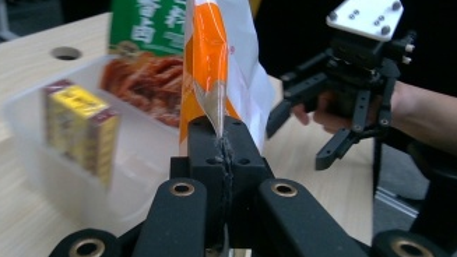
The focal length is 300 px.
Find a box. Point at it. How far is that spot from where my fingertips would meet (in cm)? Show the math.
Where the fingertips would meet: at (213, 141), depth: about 11.4 cm
Box: at (105, 208), depth: about 23.3 cm
Forward = object depth - fingertip depth = 23.3 - 11.4 = 11.9 cm
Right of the fingertips: about -7.3 cm
Down from the fingertips: about 5.9 cm
Distance = sqrt(forward^2 + right^2 + down^2) = sqrt(11.9^2 + (-7.3)^2 + 5.9^2) = 15.2 cm
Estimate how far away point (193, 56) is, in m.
0.107
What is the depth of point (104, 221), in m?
0.248
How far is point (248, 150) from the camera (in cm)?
8.8
